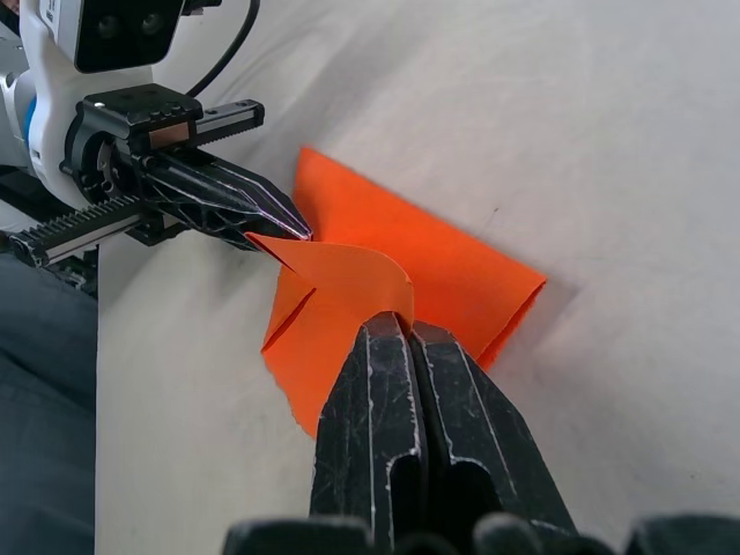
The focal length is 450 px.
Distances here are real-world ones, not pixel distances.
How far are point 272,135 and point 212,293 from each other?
8.2 centimetres

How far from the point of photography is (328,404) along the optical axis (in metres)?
0.071

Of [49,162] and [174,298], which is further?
[174,298]

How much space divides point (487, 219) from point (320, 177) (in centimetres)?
7.9

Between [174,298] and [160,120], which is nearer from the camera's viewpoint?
[160,120]

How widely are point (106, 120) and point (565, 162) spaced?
160 millimetres

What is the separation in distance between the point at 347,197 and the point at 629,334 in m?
0.105

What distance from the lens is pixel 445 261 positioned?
128 mm

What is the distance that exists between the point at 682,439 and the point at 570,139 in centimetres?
7.8

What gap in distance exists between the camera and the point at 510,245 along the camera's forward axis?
0.119 m

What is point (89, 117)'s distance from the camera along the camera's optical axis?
17.0 cm

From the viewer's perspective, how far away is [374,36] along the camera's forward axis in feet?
0.658

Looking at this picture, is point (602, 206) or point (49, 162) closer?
point (602, 206)

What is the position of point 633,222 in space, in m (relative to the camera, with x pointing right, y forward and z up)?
(0.060, 0.103, 0.012)

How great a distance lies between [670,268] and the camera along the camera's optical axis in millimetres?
95

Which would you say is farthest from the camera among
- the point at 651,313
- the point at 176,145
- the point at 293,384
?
the point at 176,145

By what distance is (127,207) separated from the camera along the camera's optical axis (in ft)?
0.580

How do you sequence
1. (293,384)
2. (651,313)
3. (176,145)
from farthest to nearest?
(176,145)
(293,384)
(651,313)

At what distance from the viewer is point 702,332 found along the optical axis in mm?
87

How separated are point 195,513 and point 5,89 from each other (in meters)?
0.183

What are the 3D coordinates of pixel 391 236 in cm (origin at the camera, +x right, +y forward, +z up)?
(0.6, 14.6, 1.2)

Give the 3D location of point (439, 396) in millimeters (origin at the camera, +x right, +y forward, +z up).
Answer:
(10, 67, -18)

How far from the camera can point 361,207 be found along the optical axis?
0.161m
